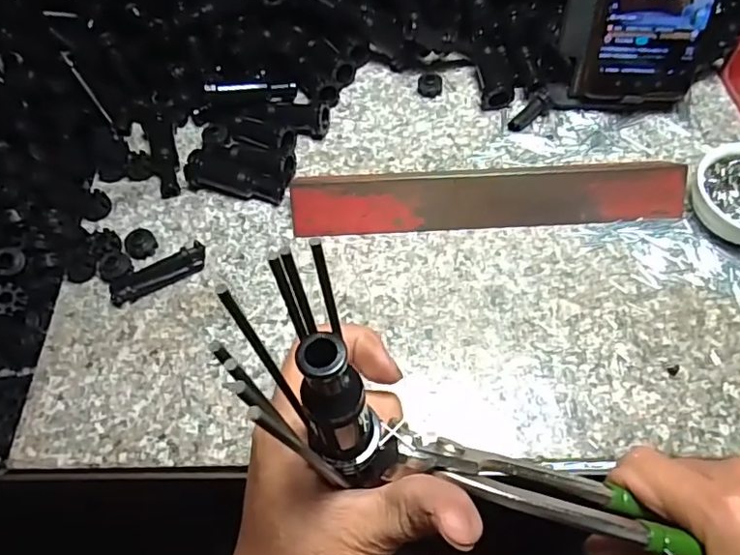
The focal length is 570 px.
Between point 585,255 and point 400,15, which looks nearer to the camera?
point 585,255

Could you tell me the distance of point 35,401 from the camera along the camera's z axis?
339 mm

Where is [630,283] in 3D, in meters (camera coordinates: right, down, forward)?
(0.166, 0.004, 0.356)

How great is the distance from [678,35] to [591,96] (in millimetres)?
66

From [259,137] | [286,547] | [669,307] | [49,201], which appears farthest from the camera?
[259,137]

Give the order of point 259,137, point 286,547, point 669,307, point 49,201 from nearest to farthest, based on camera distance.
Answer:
point 286,547 < point 669,307 < point 49,201 < point 259,137

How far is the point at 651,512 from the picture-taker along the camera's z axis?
225 millimetres

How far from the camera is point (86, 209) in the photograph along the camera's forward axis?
15.68 inches

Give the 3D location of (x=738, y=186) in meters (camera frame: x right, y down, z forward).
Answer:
(0.249, -0.062, 0.374)

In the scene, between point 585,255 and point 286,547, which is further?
point 585,255

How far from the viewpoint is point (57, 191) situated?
39.4 cm

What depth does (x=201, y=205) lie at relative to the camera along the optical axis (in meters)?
0.402

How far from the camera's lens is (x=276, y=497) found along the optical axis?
19.9cm

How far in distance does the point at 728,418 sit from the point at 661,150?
20.0 cm

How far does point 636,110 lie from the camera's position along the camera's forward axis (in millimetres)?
428

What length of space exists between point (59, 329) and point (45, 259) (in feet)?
0.157

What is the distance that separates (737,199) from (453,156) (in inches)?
7.62

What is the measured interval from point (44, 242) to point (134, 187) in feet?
0.232

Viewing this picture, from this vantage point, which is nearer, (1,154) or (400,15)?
(1,154)

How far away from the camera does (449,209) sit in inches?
15.01

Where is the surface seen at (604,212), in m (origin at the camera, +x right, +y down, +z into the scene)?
(0.159, -0.044, 0.380)

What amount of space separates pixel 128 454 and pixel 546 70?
0.386 metres

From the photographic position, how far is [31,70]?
0.432m
